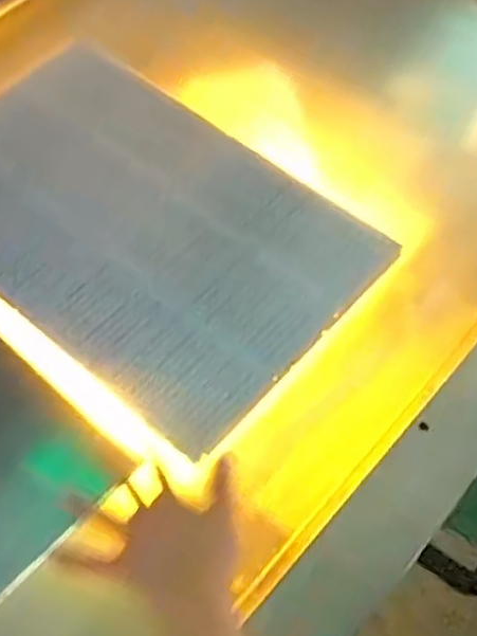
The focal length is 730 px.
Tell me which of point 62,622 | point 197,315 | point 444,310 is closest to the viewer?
point 62,622

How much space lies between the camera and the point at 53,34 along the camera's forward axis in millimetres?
1084

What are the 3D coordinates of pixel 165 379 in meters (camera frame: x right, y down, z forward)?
(-0.075, 0.063, 0.729)

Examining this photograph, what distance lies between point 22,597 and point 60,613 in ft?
0.12

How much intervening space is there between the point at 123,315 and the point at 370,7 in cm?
70.5

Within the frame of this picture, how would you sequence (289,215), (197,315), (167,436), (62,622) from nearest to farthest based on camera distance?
1. (62,622)
2. (167,436)
3. (197,315)
4. (289,215)

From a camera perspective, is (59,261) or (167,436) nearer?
(167,436)

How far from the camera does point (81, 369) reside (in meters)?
0.72

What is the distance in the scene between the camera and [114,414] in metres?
0.70

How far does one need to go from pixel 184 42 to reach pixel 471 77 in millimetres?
445

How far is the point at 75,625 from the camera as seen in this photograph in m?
0.59

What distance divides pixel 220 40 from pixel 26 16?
0.32m

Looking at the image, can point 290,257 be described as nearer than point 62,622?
No

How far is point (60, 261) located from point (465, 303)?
1.720 ft

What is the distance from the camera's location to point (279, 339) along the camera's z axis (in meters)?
0.77

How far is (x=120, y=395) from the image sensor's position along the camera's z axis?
70.7 cm

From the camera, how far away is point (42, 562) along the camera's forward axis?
1.961 feet

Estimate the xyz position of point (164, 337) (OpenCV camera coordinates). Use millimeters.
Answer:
(-78, 21, 755)

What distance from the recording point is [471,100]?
3.618 ft

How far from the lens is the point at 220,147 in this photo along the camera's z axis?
887 millimetres

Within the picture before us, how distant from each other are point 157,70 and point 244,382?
2.224 ft

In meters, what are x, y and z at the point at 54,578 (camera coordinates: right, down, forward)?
(-0.157, 0.222, 0.598)
